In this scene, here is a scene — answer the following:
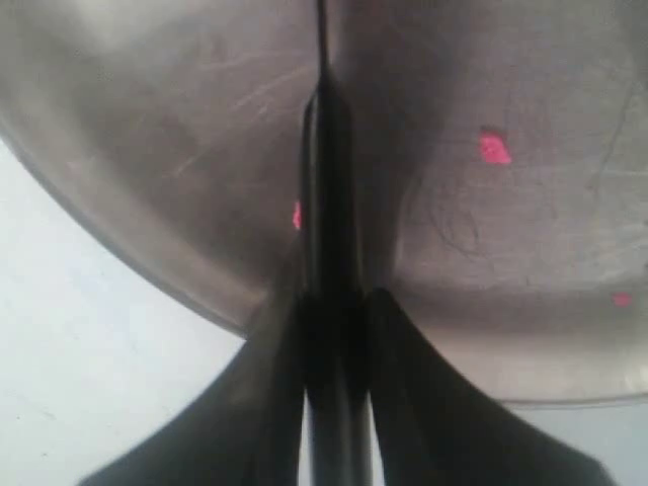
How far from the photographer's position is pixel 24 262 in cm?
15.7

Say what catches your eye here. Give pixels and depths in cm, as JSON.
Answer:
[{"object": "plate", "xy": [152, 122], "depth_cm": 12.2}, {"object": "knife", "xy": [324, 172], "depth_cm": 11.7}]

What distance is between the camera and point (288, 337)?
96 mm

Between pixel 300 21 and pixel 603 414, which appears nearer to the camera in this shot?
pixel 300 21

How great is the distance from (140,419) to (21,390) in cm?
4.4

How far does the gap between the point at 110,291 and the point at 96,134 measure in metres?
0.055

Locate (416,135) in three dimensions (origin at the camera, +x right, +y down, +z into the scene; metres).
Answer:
(0.022, -0.020, 0.115)

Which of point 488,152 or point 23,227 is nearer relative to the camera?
point 488,152

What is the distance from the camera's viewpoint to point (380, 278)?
0.130 metres

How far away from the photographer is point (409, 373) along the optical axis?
0.263ft

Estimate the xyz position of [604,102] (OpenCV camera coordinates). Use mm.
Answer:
(61, -25, 108)

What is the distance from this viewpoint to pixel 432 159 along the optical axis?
117 millimetres

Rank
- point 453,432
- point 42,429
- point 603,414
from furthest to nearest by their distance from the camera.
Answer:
point 42,429
point 603,414
point 453,432

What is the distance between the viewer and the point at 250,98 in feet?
0.382

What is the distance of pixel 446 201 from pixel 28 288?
0.132 metres

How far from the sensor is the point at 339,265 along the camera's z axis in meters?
0.116

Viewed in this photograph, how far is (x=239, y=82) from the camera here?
0.116 m

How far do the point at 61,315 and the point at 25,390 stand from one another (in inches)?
1.51
